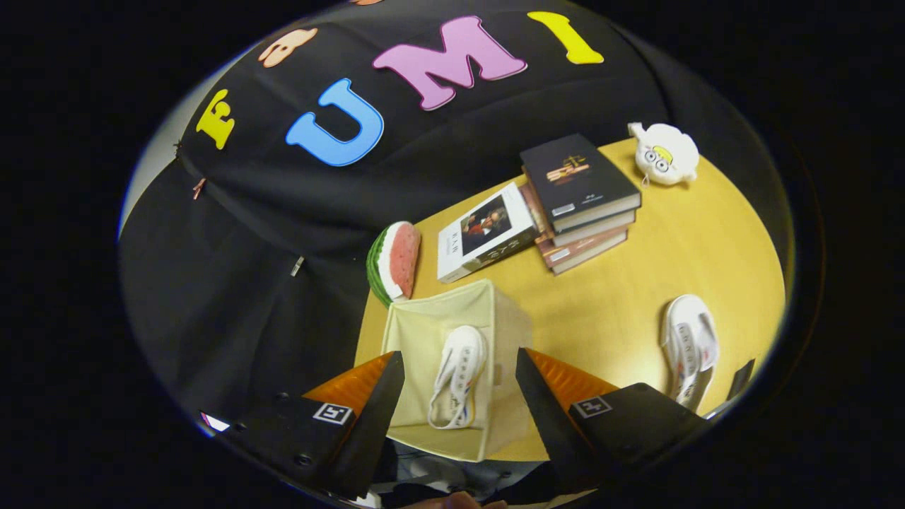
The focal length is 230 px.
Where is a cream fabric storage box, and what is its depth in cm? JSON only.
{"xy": [424, 329], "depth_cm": 39.7}
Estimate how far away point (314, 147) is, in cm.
56.9
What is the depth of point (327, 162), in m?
0.626
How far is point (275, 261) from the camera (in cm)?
85.4
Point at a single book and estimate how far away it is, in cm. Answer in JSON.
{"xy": [484, 233], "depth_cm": 48.8}
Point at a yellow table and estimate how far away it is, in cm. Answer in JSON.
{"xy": [636, 283], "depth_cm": 30.6}
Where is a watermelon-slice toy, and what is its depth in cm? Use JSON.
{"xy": [396, 261], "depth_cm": 57.0}
